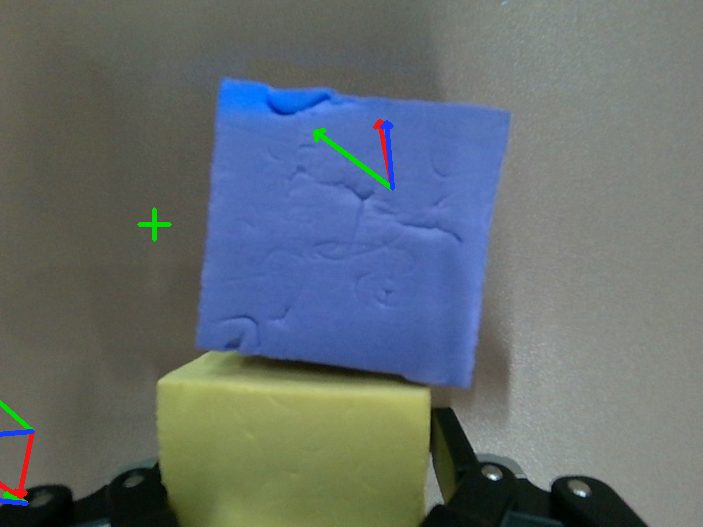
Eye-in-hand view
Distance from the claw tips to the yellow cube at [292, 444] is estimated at 6.9 cm.
